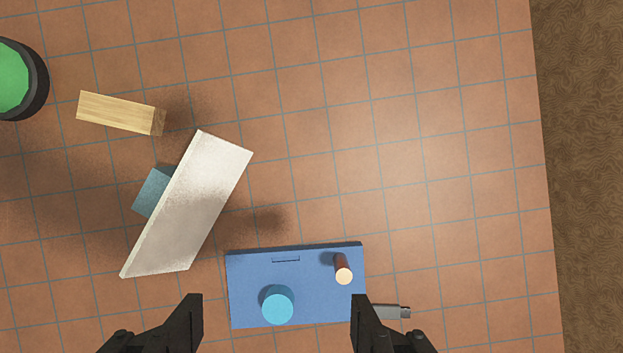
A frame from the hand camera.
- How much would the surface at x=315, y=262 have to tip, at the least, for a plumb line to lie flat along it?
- Around 90°.
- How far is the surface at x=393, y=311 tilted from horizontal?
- Around 2°.
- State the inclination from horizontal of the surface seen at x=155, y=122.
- Around 88°.
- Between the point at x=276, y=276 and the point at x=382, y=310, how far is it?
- Around 13.0 centimetres.
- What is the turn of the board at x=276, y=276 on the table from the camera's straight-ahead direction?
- Around 82°.
